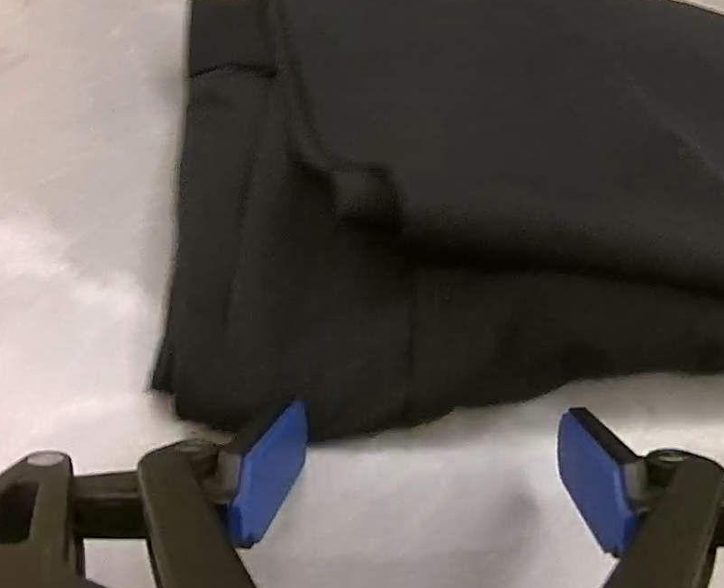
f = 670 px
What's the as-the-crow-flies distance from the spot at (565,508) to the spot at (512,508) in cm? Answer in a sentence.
The distance is about 1.5 centimetres.

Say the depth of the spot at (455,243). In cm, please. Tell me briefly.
Roughly 18.0 centimetres from the viewpoint.

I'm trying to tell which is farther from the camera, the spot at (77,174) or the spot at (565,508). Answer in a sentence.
I'd go with the spot at (77,174).

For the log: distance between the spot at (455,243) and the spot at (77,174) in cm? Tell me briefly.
approx 13.1 centimetres

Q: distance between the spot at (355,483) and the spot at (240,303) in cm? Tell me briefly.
About 5.5 centimetres apart.

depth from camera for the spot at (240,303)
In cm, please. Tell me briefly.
Somewhere near 17.4 centimetres.

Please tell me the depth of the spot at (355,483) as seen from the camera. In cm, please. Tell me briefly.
Depth: 16.0 centimetres.

